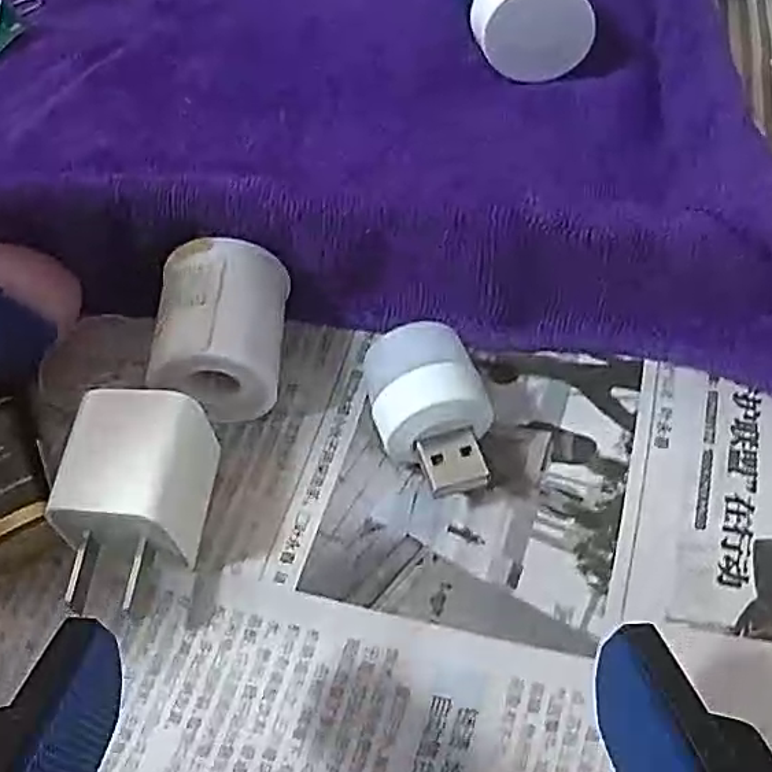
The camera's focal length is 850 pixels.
Would you say the white USB light is narrower than 1cm? -> No.
Left or right: which way does the white roll travel to reach the white USB light in this shot? -> Right.
relative to the white USB light, is the white charger plug left or right in the picture? -> Left.
To get to the white roll, does the white charger plug need to travel up or down in the frame? -> Up.
